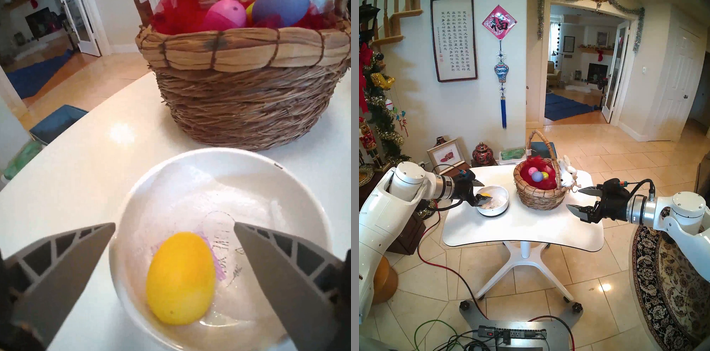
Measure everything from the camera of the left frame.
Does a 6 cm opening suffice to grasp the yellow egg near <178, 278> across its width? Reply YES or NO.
YES

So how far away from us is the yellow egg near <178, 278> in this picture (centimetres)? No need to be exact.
The camera is 11 cm from the yellow egg near <178, 278>.

